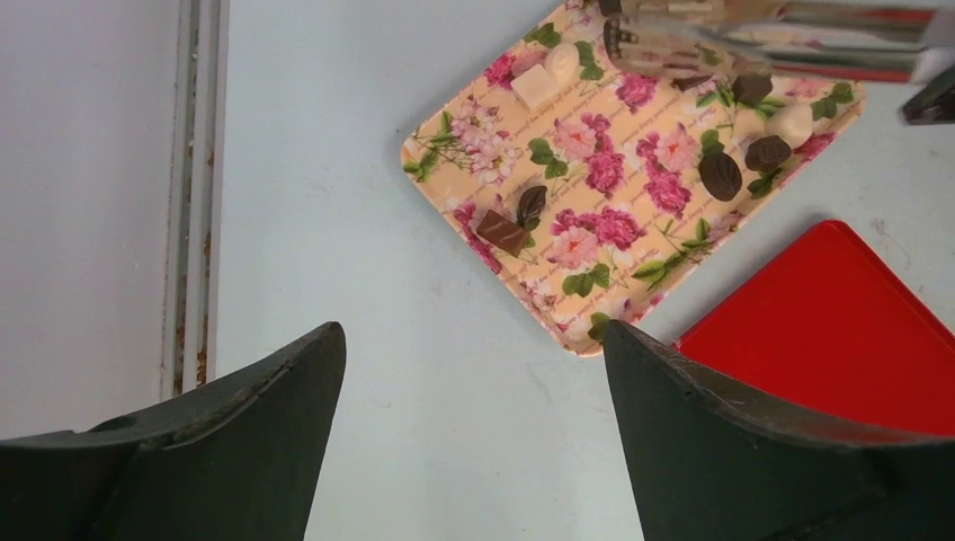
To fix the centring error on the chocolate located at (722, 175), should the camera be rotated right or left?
right
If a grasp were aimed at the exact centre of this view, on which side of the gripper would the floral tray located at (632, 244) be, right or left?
right
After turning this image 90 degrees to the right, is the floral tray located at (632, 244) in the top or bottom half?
bottom
